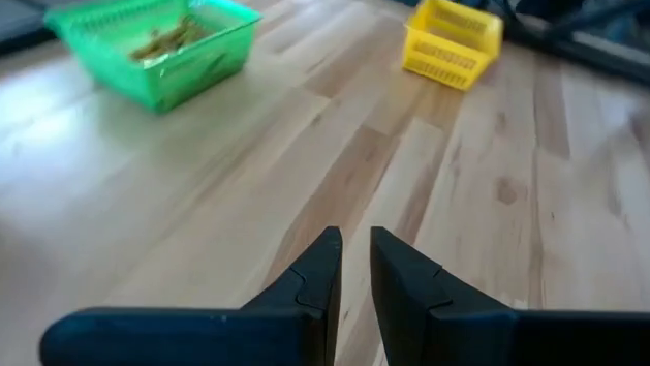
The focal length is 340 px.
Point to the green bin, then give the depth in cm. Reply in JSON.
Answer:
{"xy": [150, 49], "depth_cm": 34.5}

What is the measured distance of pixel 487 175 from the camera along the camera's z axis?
32.6cm

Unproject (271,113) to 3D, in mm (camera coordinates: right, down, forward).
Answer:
(-53, -69, 333)

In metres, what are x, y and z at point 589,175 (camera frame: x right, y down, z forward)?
(0.287, -0.008, 0.357)

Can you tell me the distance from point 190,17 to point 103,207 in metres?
0.25

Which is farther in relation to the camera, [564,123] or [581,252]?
[564,123]

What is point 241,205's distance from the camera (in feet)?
0.82

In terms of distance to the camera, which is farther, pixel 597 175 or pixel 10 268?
pixel 597 175

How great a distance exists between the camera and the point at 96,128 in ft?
0.91

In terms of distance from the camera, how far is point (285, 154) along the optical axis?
296 millimetres

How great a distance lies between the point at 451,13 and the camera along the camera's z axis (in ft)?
1.62

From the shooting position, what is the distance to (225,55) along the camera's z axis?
0.33 metres

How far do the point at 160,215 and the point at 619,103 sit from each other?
0.63m

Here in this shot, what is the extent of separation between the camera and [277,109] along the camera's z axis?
0.34m

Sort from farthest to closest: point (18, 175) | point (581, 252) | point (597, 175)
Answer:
1. point (597, 175)
2. point (581, 252)
3. point (18, 175)

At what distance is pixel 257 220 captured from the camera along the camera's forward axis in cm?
24.4

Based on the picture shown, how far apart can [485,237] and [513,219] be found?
0.04 metres

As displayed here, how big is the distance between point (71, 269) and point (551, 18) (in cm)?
76.5
